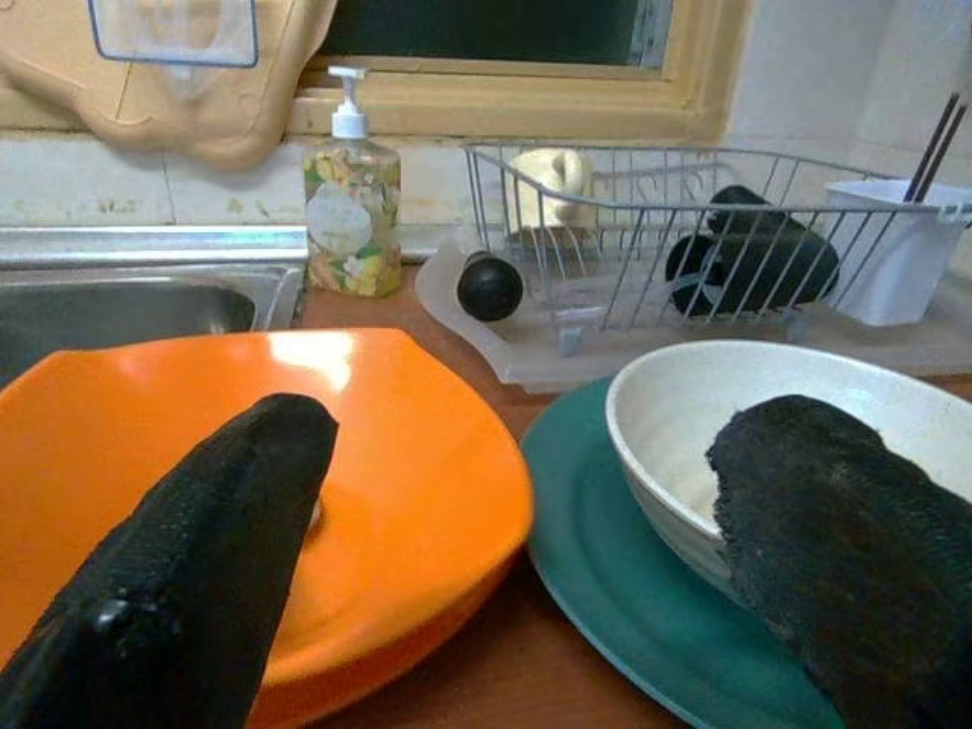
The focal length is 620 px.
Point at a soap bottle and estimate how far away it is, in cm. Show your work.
Position in the image: (353, 175)
Edge pixels: (352, 69), (352, 293)
Span in the image = 293 - 69 = 224 px
Physical span ≈ 17.5 cm
Distance = focal length × physical span / span in the image = 620 × 17.5 / 224 = 48.4 cm
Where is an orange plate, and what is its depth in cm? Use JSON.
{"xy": [427, 485], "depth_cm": 25.1}
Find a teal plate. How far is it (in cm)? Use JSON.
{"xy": [690, 649], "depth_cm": 20.8}
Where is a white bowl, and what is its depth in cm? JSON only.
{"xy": [673, 398], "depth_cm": 28.1}
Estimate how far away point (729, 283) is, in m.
0.443
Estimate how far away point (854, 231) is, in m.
0.426
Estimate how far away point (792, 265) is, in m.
0.441
